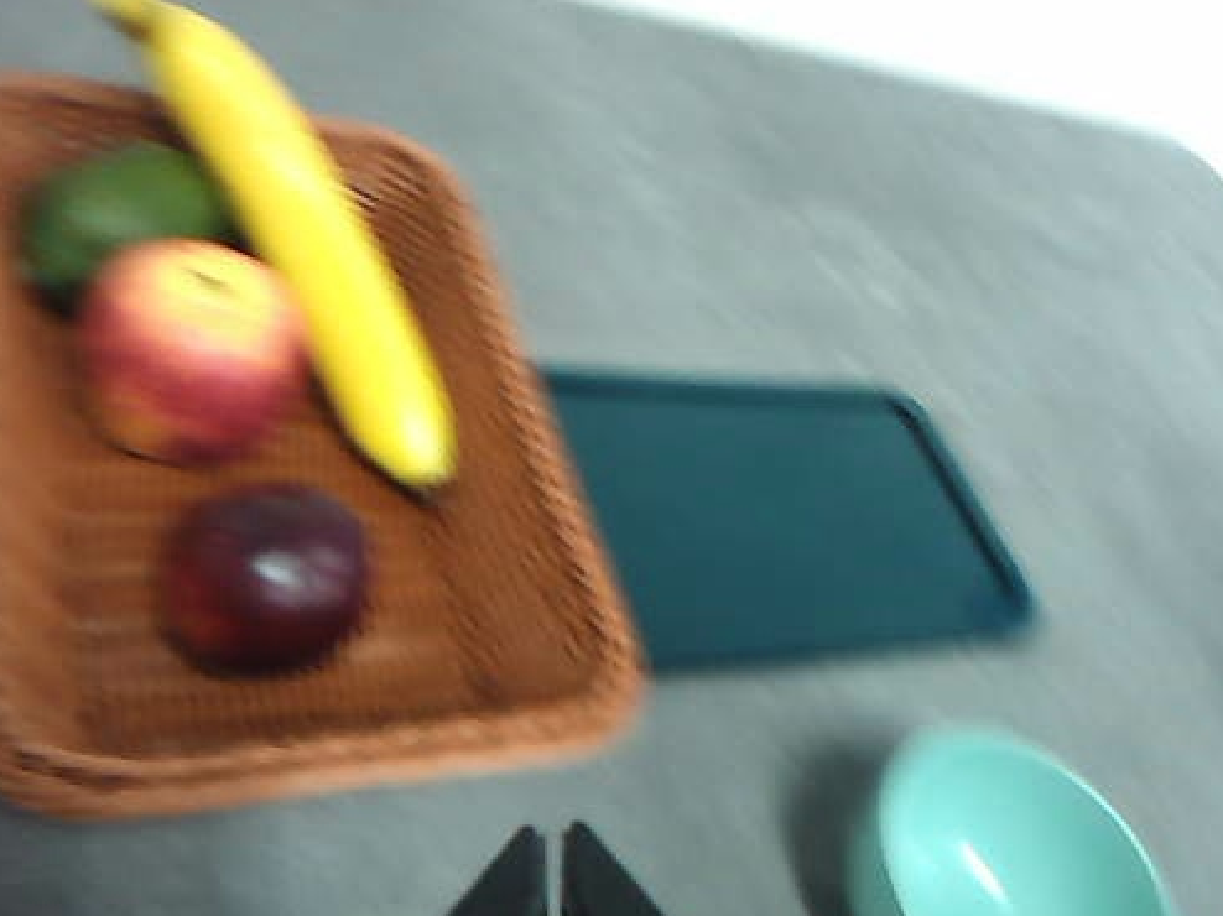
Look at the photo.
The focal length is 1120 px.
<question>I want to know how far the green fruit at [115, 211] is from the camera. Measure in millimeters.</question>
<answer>Its depth is about 388 millimeters.</answer>
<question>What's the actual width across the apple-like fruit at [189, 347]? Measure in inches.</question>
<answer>2.8 inches or so.</answer>
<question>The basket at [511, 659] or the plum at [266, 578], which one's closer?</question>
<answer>The plum, I think.</answer>
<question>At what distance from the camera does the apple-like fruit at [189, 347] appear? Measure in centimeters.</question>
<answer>Close to 35.3 centimeters.</answer>
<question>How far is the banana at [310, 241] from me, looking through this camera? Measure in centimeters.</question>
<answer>Approximately 41.0 centimeters.</answer>
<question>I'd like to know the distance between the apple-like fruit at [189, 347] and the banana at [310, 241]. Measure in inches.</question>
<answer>About 3.2 inches apart.</answer>
